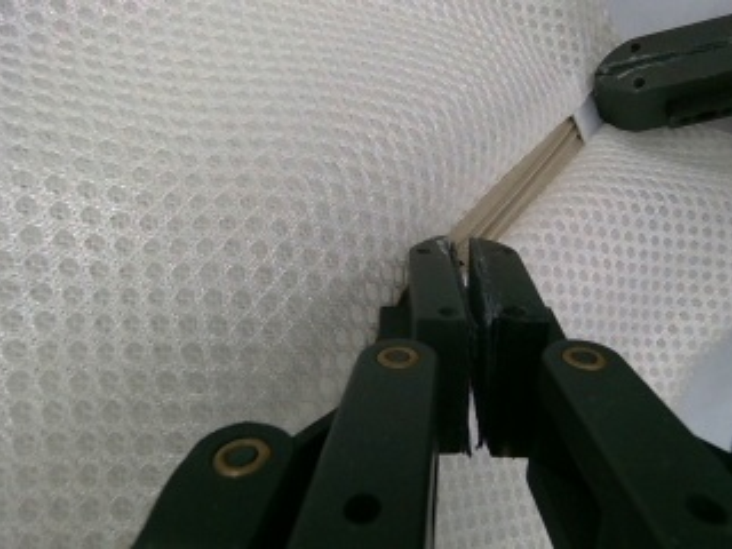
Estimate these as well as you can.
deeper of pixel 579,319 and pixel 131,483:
Pixel 579,319
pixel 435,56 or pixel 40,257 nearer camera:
Pixel 40,257
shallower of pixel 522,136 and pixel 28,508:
Pixel 28,508
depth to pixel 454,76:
5.2 in
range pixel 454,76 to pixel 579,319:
2.8 in
